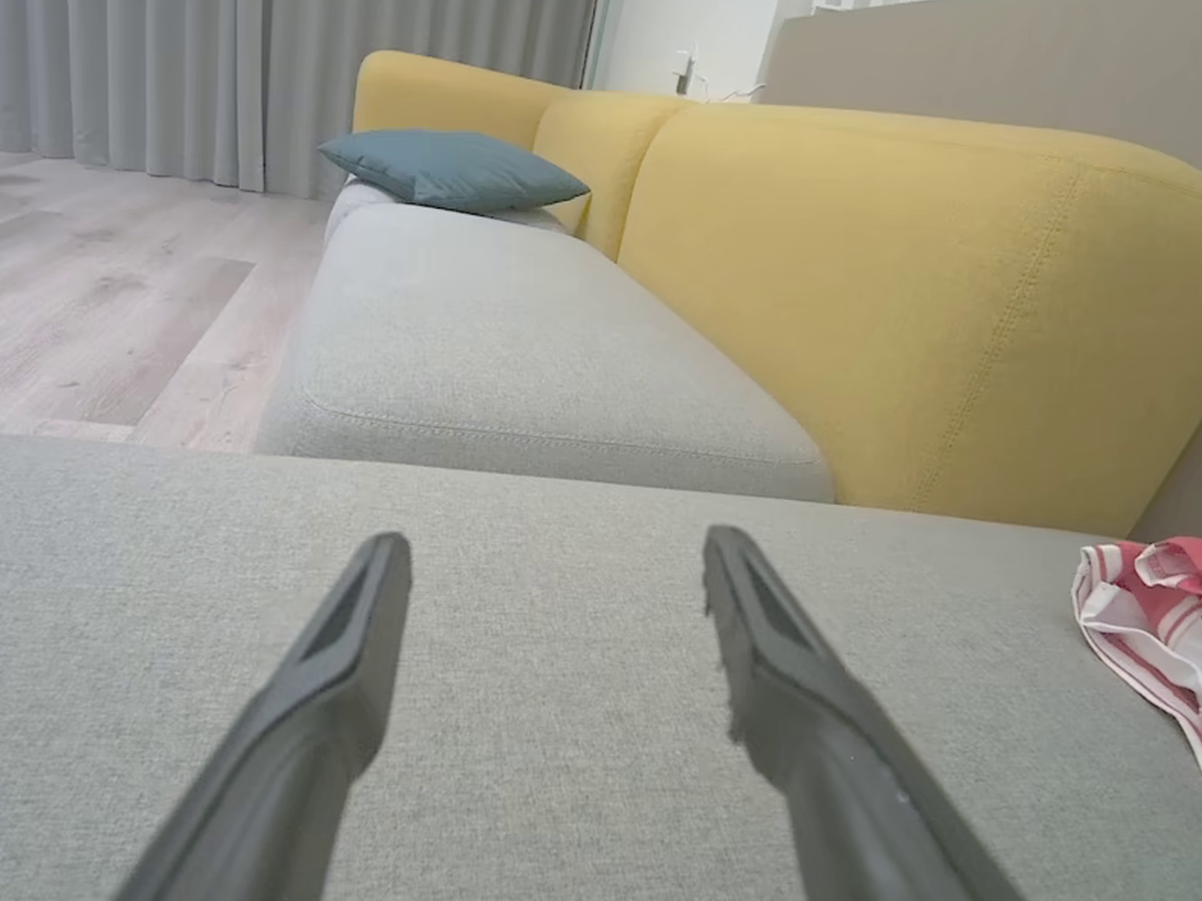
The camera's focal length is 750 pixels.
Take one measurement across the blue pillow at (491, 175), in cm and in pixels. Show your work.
True span ≈ 65.4 cm
Edges: (320, 150), (587, 189)
Span in pixels = √((587 - 320)² + (189 - 150)²) = 270 px
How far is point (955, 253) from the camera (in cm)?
69.4
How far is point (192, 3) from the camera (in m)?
3.057
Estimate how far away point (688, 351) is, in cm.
93.3
